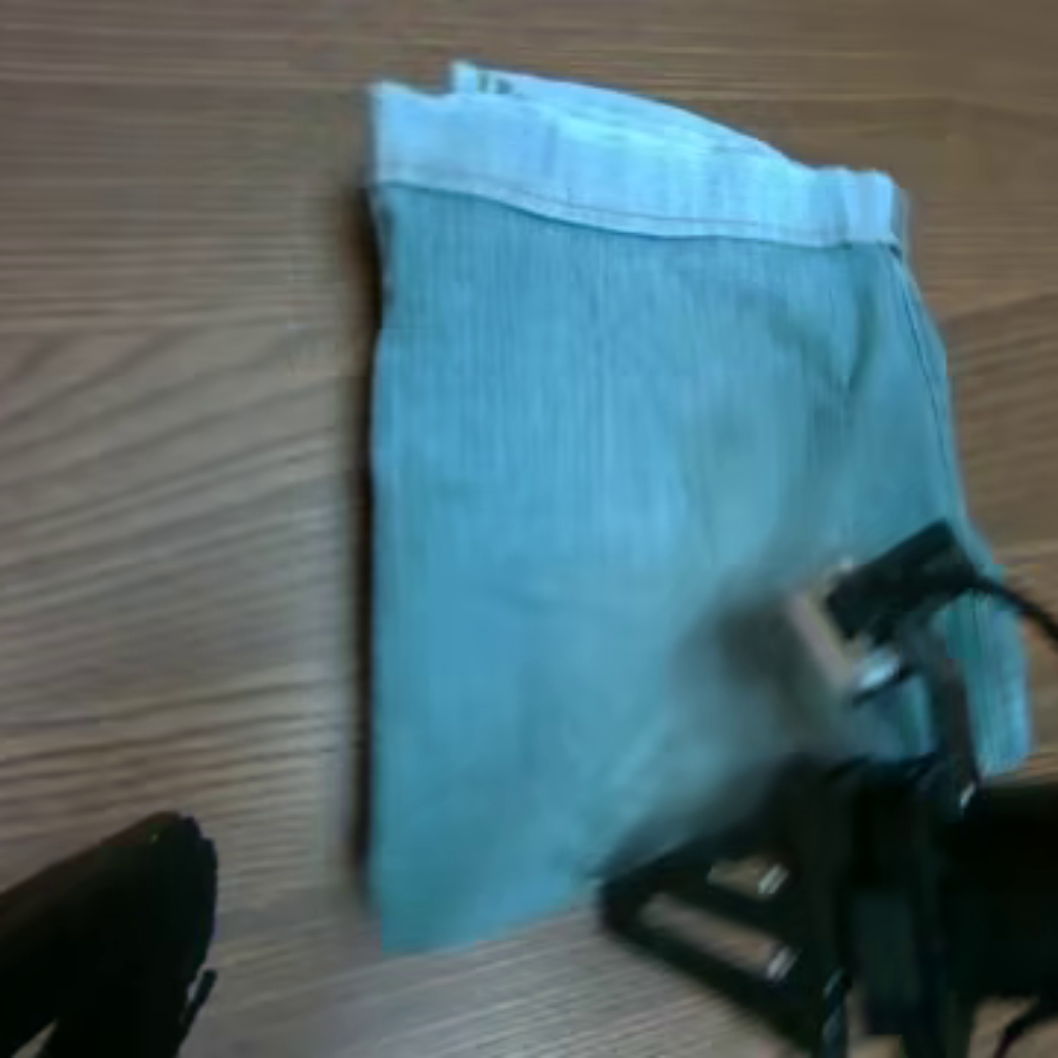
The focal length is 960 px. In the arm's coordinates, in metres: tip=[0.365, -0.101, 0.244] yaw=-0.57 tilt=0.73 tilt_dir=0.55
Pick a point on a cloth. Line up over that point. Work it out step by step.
Cloth: at (659, 407)
Going straight down, the gripper lands at: (401, 756)
Error right in the image ≈ 0.091 m
Error up in the image ≈ 0.133 m
Image right, in the arm's axes = (cos(yaw), sin(yaw)) = (cos(-0.57), sin(-0.57)) = (0.842, -0.540)
Image up, in the arm's axes = (-sin(yaw), cos(yaw)) = (0.540, 0.842)
Move = error right × image right + error up × image up = 0.091 × (0.842, -0.540) + 0.133 × (0.540, 0.842) = (0.148, 0.063) m
Goal = tip + move = (0.365, -0.101) + (0.148, 0.063) = (0.513, -0.038) m
Length of the move = √(0.148² + 0.063²) = 0.161 m
Lined up before the move (within 0.02 m)? 0.161 ≥ 0.02, so no
